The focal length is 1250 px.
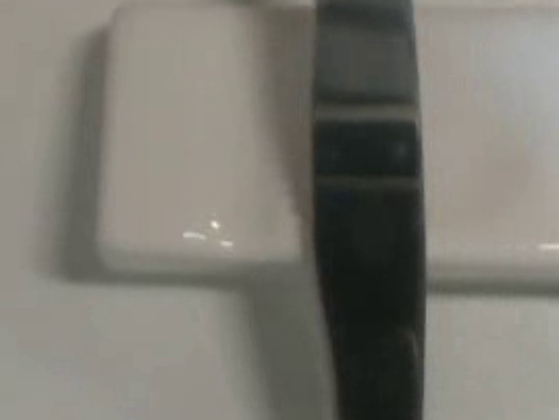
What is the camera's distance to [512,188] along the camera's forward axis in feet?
0.68

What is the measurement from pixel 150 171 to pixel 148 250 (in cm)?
1.3

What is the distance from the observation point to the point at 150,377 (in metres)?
0.22

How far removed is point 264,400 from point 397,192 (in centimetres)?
5.2

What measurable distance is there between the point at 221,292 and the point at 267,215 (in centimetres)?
2.2

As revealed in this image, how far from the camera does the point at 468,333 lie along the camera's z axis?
0.730ft

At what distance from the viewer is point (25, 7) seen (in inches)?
9.05

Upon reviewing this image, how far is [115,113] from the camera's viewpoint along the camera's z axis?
0.21 metres

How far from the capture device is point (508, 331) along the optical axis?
22.3 centimetres

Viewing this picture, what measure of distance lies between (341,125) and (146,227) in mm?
38

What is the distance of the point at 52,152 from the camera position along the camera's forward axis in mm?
227

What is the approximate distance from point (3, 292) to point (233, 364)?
0.143ft

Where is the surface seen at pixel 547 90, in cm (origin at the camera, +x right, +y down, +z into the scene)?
(4.3, -1.9, 21.1)

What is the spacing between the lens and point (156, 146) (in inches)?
8.26

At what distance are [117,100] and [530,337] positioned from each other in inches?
3.24

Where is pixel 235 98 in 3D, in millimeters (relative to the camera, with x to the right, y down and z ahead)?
(-7, -19, 212)

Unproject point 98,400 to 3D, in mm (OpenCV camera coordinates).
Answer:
(-32, 34, 221)

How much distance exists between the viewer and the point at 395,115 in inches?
7.55
